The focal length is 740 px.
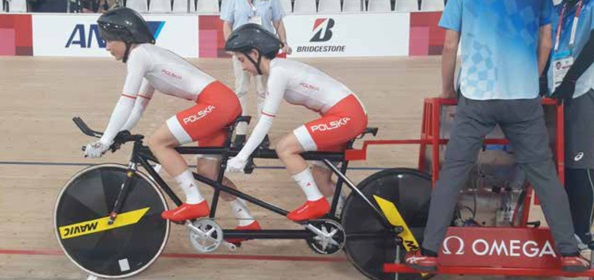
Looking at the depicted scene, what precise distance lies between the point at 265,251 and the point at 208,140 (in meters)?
0.73

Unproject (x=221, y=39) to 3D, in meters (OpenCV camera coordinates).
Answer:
(-1.18, -1.57, 11.60)

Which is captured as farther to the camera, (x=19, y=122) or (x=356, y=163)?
(x=19, y=122)

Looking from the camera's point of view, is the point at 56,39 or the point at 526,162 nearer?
the point at 526,162

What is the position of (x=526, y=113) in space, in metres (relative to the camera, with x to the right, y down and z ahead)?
(0.95, -0.11, 3.08)

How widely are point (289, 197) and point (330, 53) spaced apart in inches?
267

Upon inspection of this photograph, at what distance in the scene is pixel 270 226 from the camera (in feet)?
14.5

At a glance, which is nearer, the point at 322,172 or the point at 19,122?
the point at 322,172

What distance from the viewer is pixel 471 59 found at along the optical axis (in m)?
3.11

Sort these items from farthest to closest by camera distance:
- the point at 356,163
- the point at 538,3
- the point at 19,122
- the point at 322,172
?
the point at 19,122, the point at 356,163, the point at 322,172, the point at 538,3

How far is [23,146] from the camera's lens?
6281mm

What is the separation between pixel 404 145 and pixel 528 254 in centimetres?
313

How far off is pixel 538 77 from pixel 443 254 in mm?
880

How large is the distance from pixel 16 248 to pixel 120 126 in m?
1.19

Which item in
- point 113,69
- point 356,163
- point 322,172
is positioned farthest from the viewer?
point 113,69

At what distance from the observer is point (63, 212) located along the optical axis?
11.9ft

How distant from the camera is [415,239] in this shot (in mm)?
3502

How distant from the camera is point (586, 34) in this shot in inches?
128

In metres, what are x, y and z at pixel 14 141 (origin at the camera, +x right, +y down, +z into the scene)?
(-2.44, 0.01, 6.45)

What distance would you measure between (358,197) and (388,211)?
156 mm

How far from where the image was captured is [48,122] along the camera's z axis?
7.13 meters

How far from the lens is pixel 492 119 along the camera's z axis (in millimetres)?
3119

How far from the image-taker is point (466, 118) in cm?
313
